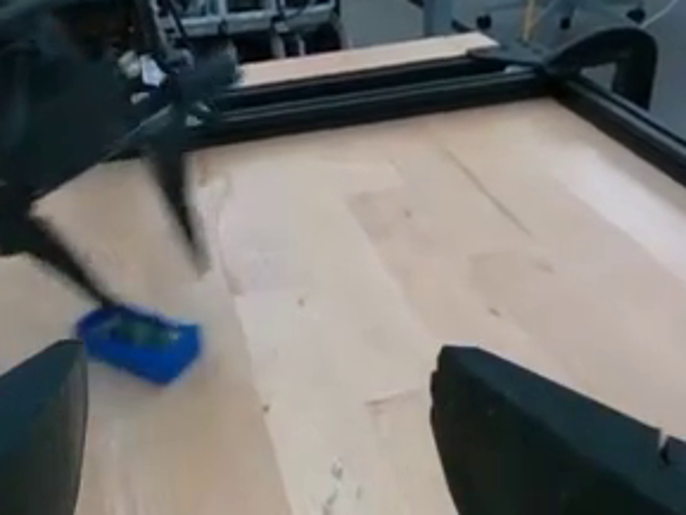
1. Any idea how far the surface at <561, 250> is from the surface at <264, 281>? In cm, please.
About 17.1 centimetres.
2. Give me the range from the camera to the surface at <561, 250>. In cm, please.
Around 47.9 centimetres.
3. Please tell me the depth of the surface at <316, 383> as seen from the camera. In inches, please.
The surface at <316, 383> sits about 15.0 inches away.
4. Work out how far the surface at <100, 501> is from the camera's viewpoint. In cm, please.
31.5 centimetres or so.
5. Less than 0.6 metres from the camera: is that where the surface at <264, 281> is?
Yes
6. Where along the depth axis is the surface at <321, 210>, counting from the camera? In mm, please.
About 523 millimetres from the camera.
